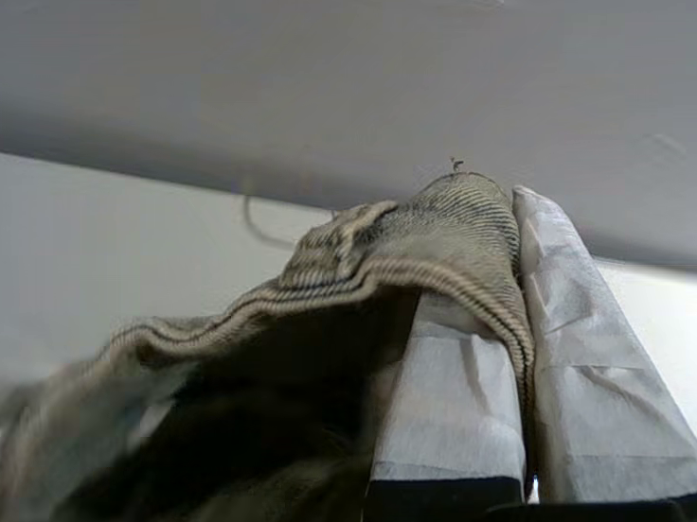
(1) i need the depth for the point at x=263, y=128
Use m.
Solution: Estimated at 0.39 m.
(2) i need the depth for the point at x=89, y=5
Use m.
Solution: Estimated at 0.34 m.
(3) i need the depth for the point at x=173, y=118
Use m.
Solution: Estimated at 0.40 m.
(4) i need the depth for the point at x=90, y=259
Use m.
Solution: Estimated at 0.42 m.
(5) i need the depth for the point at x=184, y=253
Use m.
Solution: Estimated at 0.44 m.
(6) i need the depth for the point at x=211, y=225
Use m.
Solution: Estimated at 0.45 m.
